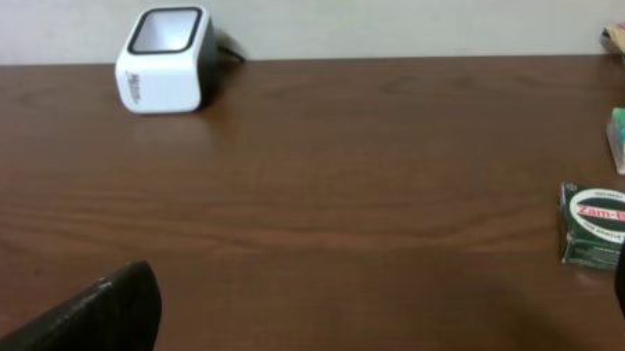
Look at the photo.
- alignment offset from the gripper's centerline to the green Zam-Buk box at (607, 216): 16.0 cm to the right / 11.4 cm down.
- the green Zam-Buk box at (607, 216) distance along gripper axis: 18.5 cm.
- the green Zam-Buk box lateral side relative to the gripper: Right.
